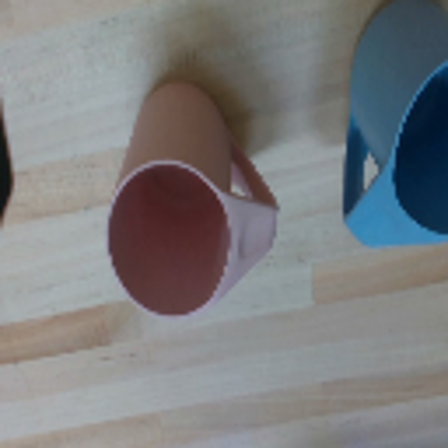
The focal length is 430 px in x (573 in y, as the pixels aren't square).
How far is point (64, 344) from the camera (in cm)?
40.5
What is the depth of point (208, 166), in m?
0.243
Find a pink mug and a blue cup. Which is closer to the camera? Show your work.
Pink mug: at (180, 236), depth ≈ 31.5 cm
Blue cup: at (400, 92), depth ≈ 22.8 cm
Compare the depths: 22.8 < 31.5
Closer to the camera: blue cup
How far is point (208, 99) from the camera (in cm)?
30.6
